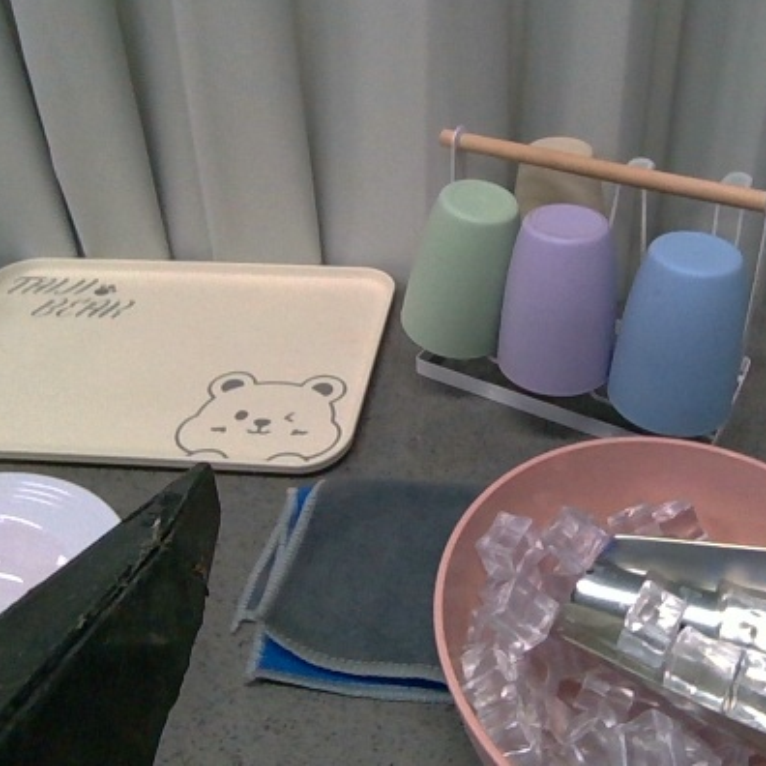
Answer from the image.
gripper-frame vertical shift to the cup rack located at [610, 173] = 11.1 centimetres down
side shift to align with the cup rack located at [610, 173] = 9.5 centimetres to the right
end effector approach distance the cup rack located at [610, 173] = 42.5 centimetres
